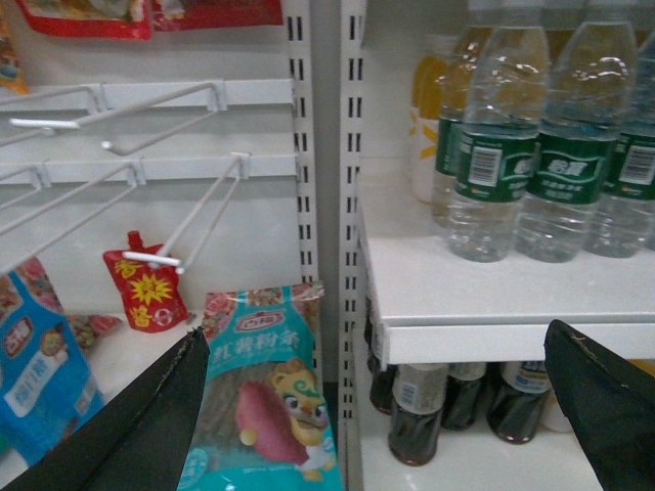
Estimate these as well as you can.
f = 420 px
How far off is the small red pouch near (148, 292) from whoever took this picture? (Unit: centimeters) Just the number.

64.0

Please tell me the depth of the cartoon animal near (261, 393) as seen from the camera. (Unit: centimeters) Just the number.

49.8

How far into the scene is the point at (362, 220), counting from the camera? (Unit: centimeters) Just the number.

48.6

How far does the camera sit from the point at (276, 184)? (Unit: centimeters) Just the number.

62.2

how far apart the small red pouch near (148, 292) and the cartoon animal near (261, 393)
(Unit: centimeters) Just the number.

26.9

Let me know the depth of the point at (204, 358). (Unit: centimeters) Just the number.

10.0

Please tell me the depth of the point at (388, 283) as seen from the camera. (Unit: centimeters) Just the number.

36.0

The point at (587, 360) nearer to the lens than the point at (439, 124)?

Yes.

